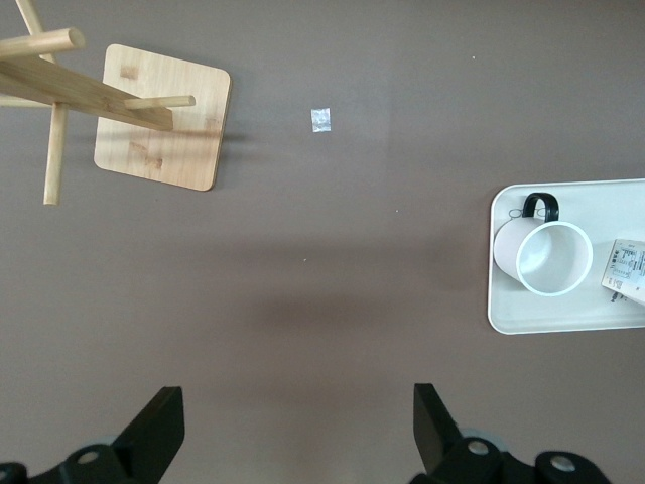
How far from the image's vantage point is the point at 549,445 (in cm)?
61.8

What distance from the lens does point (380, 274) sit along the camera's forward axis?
56.6 cm

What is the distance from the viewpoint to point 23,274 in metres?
0.56

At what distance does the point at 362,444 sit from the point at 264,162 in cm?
45.7

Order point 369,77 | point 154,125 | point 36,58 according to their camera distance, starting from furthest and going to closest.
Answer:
point 369,77 → point 154,125 → point 36,58

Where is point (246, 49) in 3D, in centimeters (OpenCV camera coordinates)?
(-10.4, -25.8, 51.0)

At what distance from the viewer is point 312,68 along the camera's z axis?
515 mm

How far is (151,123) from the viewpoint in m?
0.46

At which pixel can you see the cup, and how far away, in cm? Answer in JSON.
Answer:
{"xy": [549, 257], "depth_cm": 56.4}

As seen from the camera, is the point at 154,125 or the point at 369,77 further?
the point at 369,77

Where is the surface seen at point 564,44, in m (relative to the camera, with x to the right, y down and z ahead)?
(0.316, -0.267, 0.512)

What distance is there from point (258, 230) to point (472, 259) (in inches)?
12.21

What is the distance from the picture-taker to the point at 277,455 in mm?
617

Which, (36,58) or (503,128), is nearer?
(36,58)

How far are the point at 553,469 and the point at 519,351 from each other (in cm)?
56.2

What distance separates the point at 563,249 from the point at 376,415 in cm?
36.9

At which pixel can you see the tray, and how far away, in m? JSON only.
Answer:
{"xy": [504, 318], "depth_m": 0.579}

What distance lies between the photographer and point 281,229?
55.3 centimetres

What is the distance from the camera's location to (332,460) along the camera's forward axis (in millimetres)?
619
